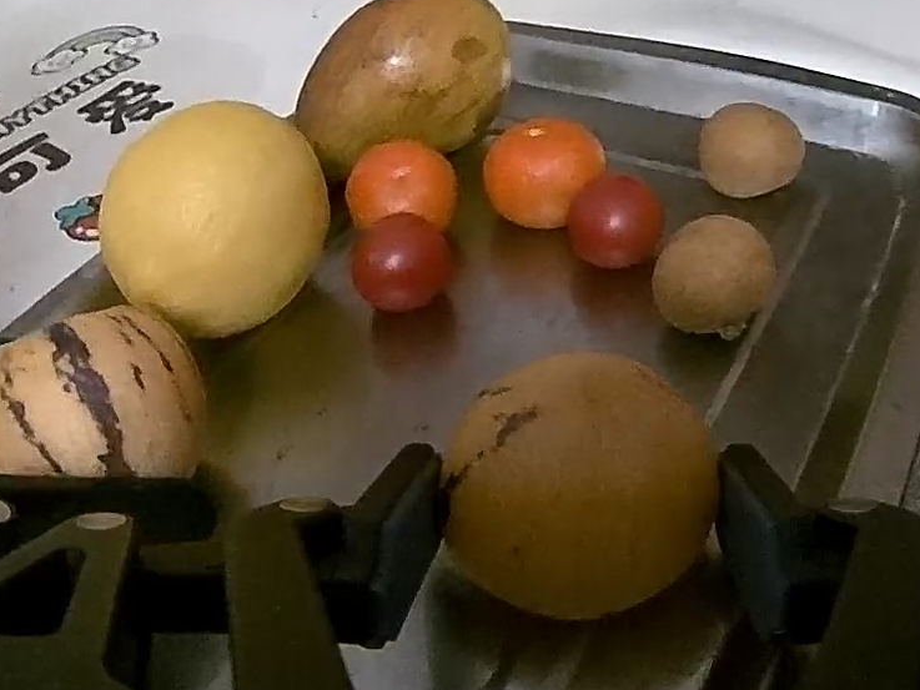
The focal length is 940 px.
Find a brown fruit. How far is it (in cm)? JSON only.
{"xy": [581, 472], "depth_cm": 12.6}
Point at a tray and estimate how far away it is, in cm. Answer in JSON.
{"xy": [830, 382], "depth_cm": 20.3}
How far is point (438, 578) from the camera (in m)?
0.17
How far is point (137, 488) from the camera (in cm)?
14.9
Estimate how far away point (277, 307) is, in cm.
21.2
